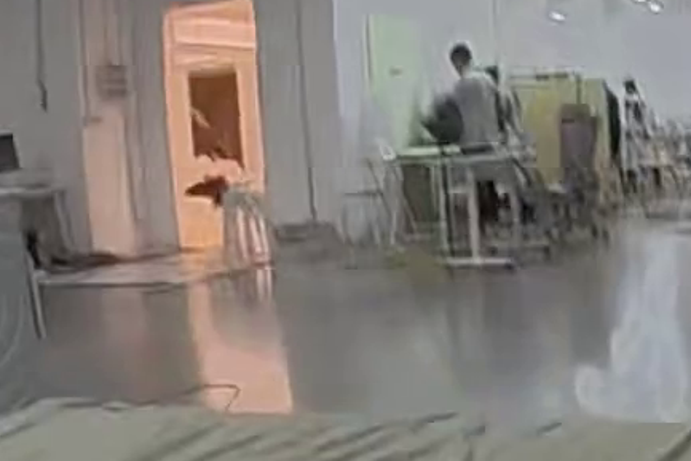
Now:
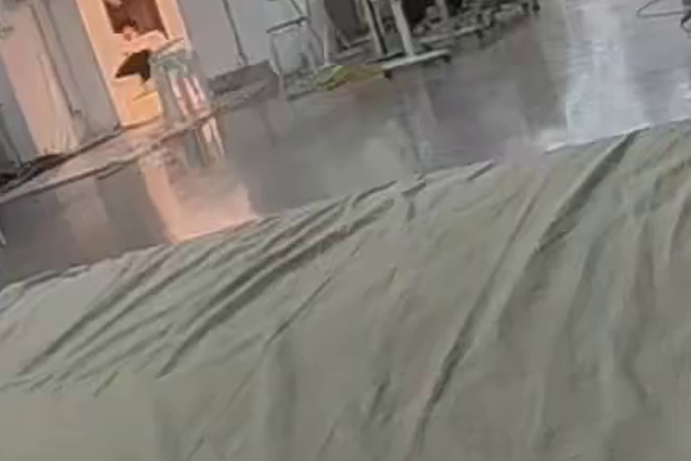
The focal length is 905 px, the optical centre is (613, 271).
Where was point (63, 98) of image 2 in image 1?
[130, 203]
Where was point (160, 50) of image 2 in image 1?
[235, 183]
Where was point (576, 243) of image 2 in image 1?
out of view
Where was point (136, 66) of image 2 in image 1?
[208, 190]
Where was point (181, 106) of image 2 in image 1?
[241, 243]
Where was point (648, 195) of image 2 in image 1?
out of view
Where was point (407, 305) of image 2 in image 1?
out of view
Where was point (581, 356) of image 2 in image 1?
out of view
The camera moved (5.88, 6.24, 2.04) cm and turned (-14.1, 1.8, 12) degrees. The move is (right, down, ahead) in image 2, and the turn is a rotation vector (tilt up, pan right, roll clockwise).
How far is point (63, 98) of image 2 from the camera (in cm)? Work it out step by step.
Same point in image 1: (130, 203)
Lens distortion: too large to triangulate
Depth: about 606.3 cm
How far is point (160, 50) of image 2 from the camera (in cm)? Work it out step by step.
Same point in image 1: (235, 183)
Lens distortion: too large to triangulate
Depth: about 596.2 cm
